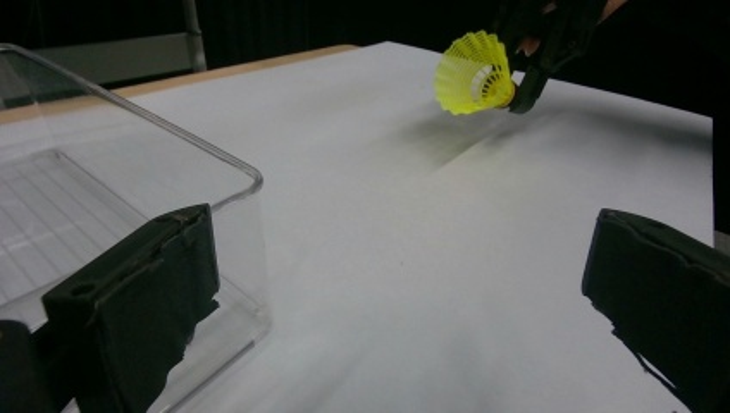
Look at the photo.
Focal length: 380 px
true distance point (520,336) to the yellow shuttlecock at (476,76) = 0.21 m
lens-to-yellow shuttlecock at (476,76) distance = 0.30 m
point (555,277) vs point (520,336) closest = point (520,336)
